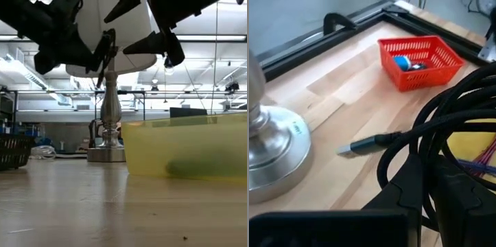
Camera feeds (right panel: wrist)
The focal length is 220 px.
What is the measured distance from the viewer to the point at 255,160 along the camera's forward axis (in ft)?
0.88

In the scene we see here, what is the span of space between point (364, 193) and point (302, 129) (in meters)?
0.12

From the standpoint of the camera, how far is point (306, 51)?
0.46 meters

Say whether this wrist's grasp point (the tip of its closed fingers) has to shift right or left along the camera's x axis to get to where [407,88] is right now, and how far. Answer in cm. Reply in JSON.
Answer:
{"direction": "right", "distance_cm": 4.4}

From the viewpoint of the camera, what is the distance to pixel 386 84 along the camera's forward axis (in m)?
0.45

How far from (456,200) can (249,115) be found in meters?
0.23

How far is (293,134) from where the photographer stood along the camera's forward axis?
0.30 metres

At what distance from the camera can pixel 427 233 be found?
10.49 inches

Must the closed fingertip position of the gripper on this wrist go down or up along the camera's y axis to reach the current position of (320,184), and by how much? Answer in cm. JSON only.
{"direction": "down", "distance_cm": 5.9}

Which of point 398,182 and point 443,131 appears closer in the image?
point 398,182

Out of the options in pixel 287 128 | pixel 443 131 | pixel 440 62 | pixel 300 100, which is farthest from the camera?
pixel 440 62

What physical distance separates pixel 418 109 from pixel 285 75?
0.813 feet

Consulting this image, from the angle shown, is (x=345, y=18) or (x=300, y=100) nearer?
(x=300, y=100)

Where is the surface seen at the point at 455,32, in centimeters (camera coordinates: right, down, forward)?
(24.5, -27.1, 63.2)

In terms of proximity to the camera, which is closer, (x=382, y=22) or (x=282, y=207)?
(x=282, y=207)

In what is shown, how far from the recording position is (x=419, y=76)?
0.42 meters

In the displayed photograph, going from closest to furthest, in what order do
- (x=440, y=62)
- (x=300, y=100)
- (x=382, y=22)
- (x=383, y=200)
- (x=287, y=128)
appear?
1. (x=383, y=200)
2. (x=287, y=128)
3. (x=300, y=100)
4. (x=440, y=62)
5. (x=382, y=22)

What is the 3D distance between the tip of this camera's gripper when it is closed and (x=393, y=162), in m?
0.23

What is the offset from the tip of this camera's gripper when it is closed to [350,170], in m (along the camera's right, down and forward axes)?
(-0.056, 0.044, 0.210)

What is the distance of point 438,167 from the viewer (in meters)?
0.09

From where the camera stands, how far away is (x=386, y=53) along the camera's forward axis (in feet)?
1.41

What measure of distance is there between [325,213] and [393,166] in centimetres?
29.4

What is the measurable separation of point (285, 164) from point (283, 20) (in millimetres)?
2362

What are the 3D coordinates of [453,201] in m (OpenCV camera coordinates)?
(0.024, 0.023, 0.063)

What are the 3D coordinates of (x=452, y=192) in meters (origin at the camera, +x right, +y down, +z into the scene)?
(0.025, 0.021, 0.065)

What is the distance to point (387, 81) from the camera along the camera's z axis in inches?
17.86

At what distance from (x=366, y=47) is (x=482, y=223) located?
0.52m
